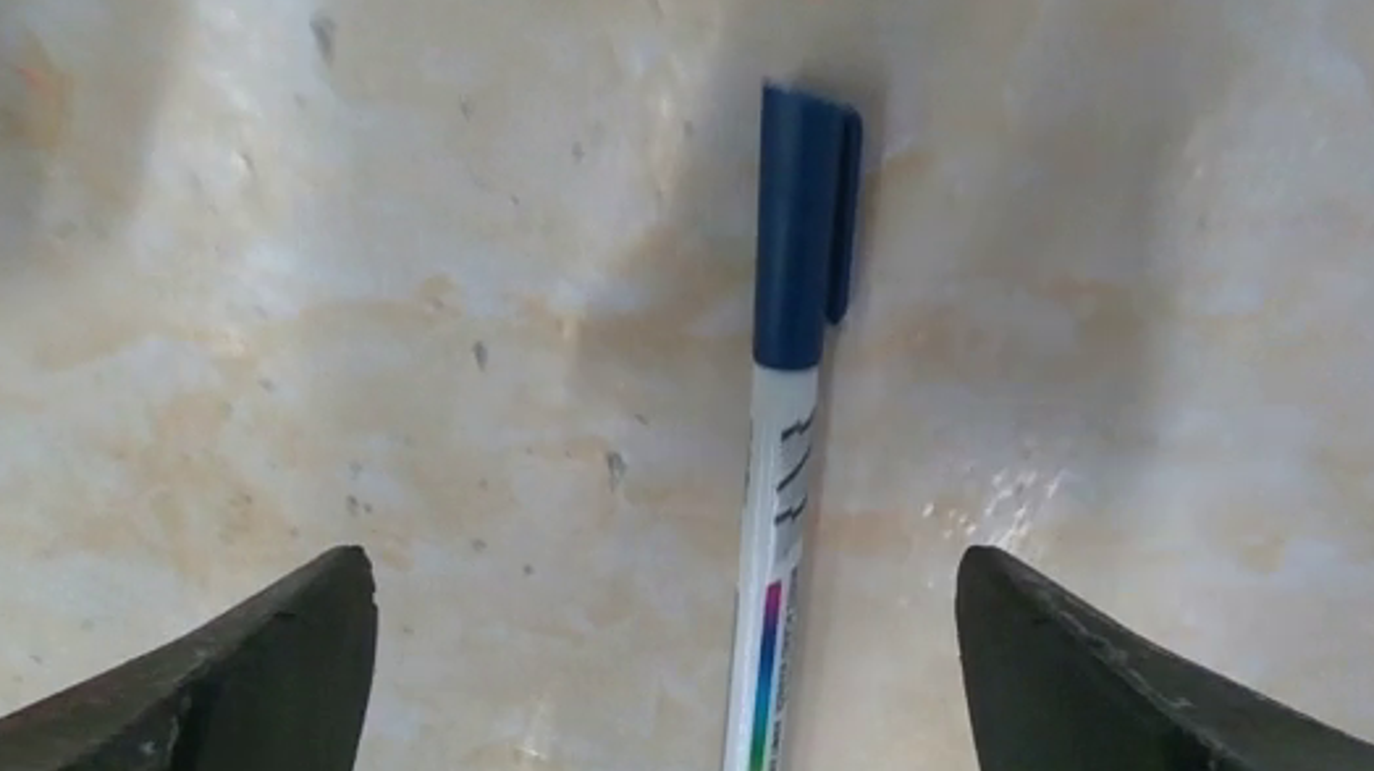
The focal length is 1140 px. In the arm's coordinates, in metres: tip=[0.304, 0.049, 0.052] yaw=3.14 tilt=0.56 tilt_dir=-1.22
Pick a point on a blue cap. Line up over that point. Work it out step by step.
Blue cap: pixel (808, 127)
Where the gripper would land: (729, 445)
Offset right in the image ≈ 0.012 m
Offset up in the image ≈ 0.053 m
Image right, in the arm's axes = (cos(yaw), sin(yaw)) = (cos(3.14), sin(3.14)) = (-1.000, 0.002)
Image up, in the arm's axes = (-sin(yaw), cos(yaw)) = (-0.002, -1.000)
Move = offset right * image right + offset up * image up = 0.012 * (-1.000, 0.002) + 0.053 * (-0.002, -1.000) = (-0.012, -0.053) m
Goal = tip + move = (0.304, 0.049) + (-0.012, -0.053) = (0.292, -0.004) m
Length of the move = sqrt((-0.012)^2 + (-0.053)^2) = 0.054 m
Already lined up (within 0.02 m)? 0.054 >= 0.02, so no
